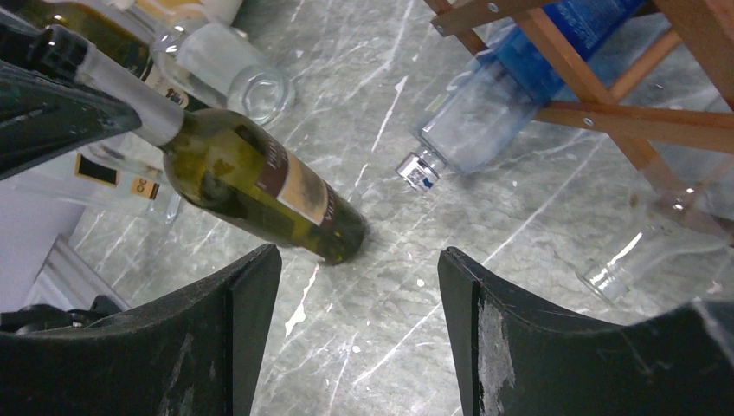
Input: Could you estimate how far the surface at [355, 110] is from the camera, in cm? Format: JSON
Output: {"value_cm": 45.9}
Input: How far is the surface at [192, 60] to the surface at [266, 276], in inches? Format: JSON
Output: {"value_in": 14.5}
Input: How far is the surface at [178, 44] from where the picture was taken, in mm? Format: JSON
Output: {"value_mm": 395}
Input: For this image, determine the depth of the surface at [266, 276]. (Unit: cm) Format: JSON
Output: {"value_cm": 13.3}
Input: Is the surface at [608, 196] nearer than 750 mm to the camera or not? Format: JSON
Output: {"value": true}
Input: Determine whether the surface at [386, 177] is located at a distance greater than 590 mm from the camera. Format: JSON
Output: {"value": false}
